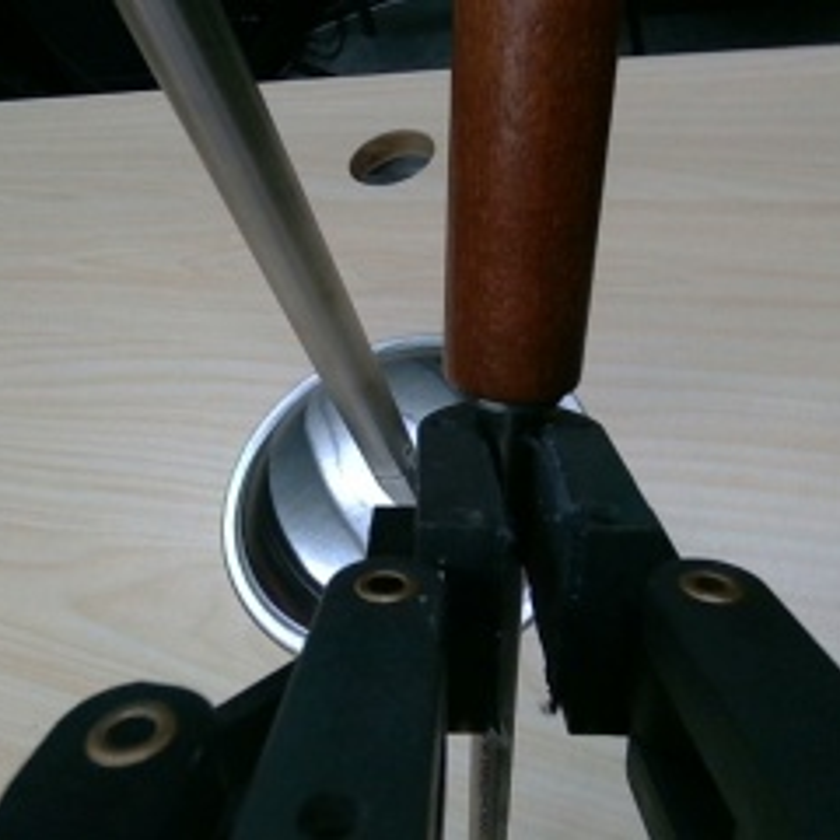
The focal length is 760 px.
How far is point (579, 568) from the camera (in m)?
0.075
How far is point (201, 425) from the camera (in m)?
0.337
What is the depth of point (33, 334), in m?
0.403
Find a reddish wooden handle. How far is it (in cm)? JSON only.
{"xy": [533, 43], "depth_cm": 7.6}
